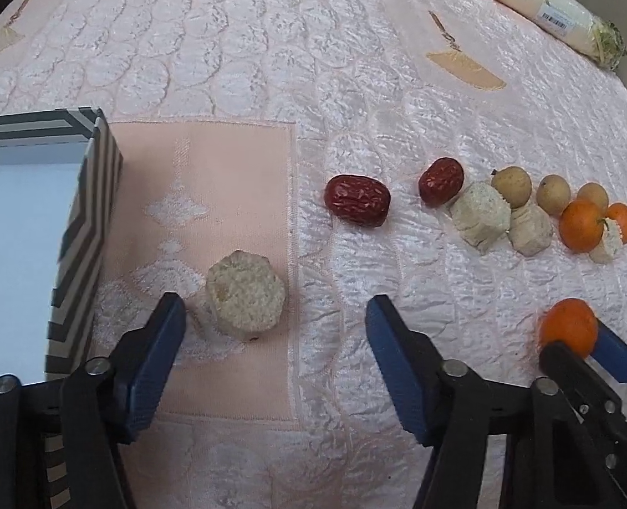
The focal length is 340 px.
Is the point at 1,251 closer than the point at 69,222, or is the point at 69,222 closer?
the point at 69,222

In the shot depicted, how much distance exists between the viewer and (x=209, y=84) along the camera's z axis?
0.526 ft

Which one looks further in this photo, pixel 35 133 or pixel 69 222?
pixel 35 133

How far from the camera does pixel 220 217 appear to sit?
0.447 feet

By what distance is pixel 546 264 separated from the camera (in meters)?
0.167

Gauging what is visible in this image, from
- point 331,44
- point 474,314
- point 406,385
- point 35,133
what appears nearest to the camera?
point 406,385

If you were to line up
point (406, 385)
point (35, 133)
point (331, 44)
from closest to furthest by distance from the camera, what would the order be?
point (406, 385), point (35, 133), point (331, 44)

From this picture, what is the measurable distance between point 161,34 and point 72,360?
0.196 m

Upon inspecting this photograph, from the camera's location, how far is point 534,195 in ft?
0.606

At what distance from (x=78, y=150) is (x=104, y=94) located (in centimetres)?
4.9

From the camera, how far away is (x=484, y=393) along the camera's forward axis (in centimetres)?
7.0

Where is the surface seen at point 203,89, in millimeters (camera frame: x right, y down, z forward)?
(-57, -87, 158)

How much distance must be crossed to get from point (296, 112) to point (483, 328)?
0.462 ft

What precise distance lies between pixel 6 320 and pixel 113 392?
0.085 m

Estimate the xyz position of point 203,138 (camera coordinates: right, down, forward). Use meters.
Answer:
(-0.051, -0.054, 0.147)

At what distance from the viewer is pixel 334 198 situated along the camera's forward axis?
13.8cm

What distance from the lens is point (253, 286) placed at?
0.113 m

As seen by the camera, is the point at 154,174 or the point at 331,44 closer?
the point at 154,174

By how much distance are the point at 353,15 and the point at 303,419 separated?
0.261 meters

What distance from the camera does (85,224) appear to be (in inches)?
3.82

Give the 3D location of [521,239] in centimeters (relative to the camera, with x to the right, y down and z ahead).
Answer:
(11.3, -0.5, 15.9)

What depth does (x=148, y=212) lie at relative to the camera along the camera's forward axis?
0.426 ft

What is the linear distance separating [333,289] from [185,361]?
6.4 cm
